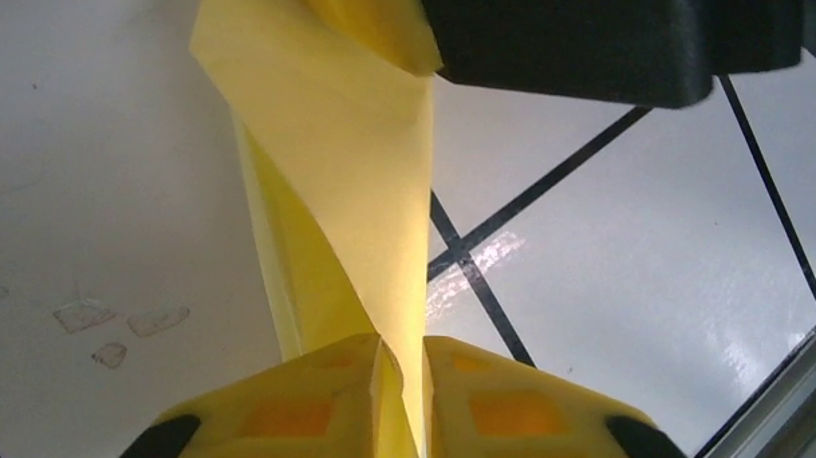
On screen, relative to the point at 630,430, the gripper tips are higher.
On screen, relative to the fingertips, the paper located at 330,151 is higher.
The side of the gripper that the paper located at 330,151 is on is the left.
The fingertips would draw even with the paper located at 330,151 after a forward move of 0.030 meters.
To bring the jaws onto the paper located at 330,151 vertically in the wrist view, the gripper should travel 0.027 meters up.
